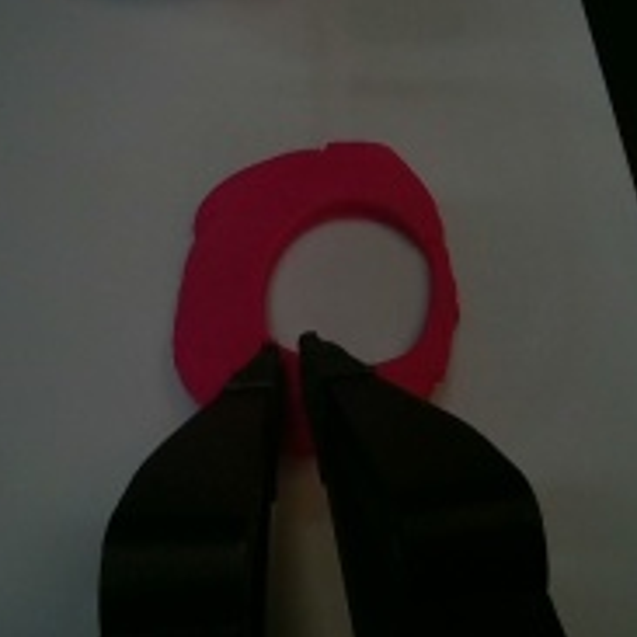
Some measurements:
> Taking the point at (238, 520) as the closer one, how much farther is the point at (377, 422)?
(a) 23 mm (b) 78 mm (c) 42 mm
(a) 23 mm
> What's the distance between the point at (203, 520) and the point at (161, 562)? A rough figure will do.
7 mm
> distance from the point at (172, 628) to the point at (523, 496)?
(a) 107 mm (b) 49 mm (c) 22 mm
(b) 49 mm
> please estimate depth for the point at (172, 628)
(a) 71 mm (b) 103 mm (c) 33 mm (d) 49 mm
(a) 71 mm
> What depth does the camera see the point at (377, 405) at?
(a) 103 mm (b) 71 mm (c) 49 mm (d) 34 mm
(a) 103 mm
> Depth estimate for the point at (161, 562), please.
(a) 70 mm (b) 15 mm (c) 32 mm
(a) 70 mm
